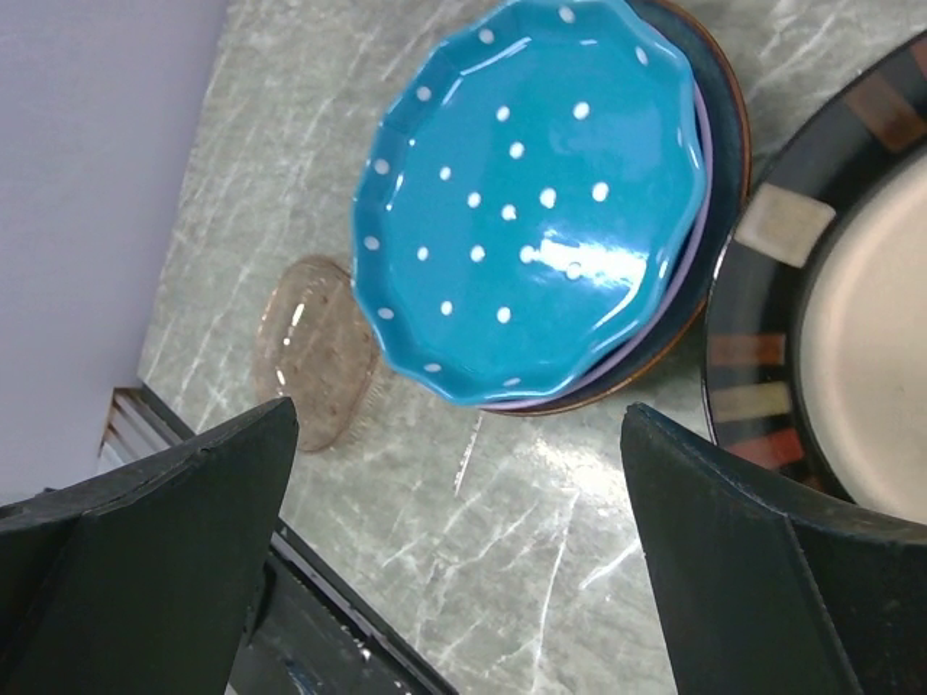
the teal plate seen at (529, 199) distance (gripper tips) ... 6.2 inches.
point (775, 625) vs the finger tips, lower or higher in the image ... Lower.
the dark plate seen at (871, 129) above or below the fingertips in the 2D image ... Above.
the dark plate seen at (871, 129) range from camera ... 7.5 inches.
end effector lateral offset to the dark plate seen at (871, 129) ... 5.5 inches to the right.
